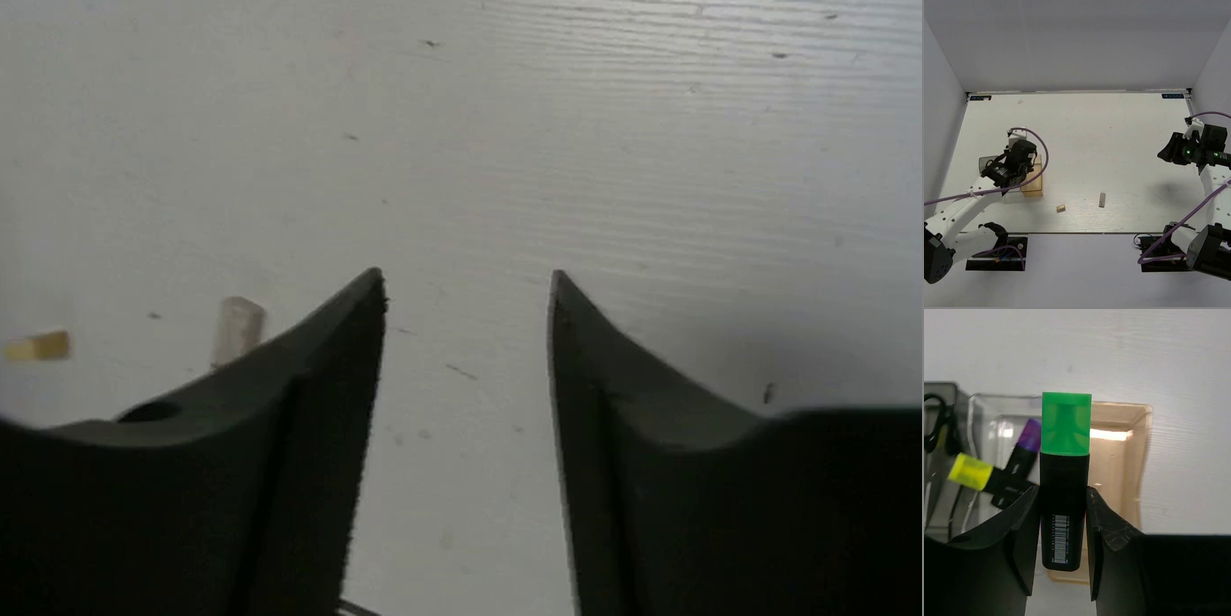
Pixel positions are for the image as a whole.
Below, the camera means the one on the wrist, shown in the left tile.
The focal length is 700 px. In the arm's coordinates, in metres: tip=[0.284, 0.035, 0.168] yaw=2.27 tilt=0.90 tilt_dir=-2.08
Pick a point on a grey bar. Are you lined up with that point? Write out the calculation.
Grey bar: at (237, 328)
Where the gripper would land if lowered straight down: (634, 226)
Gap right in the picture ≈ -0.210 m
Gap up in the picture ≈ -0.064 m
Picture right, in the arm's axes = (cos(yaw), sin(yaw)) = (cos(2.27), sin(2.27)) = (-0.644, 0.765)
Picture up, in the arm's axes = (-sin(yaw), cos(yaw)) = (-0.765, -0.644)
Move = gap right × picture right + gap up × picture up = -0.210 × (-0.644, 0.765) + (-0.064) × (-0.765, -0.644) = (0.184, -0.119) m
Target = tip + move = (0.284, 0.035) + (0.184, -0.119) = (0.468, -0.084) m
Distance to move = √(0.184² + (-0.119)²) = 0.219 m
Lined up (within 0.02 m)? 0.219 ≥ 0.02, so no
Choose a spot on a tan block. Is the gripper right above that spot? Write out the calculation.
Tan block: at (36, 344)
Where the gripper would land if lowered straight down: (634, 226)
Gap right in the picture ≈ -0.369 m
Gap up in the picture ≈ -0.091 m
Picture right, in the arm's axes = (cos(yaw), sin(yaw)) = (cos(2.27), sin(2.27)) = (-0.644, 0.765)
Picture up, in the arm's axes = (-sin(yaw), cos(yaw)) = (-0.765, -0.644)
Move = gap right × picture right + gap up × picture up = -0.369 × (-0.644, 0.765) + (-0.091) × (-0.765, -0.644) = (0.307, -0.224) m
Target = tip + move = (0.284, 0.035) + (0.307, -0.224) = (0.591, -0.189) m
Distance to move = √(0.307² + (-0.224)²) = 0.380 m
Lined up (within 0.02 m)? 0.380 ≥ 0.02, so no
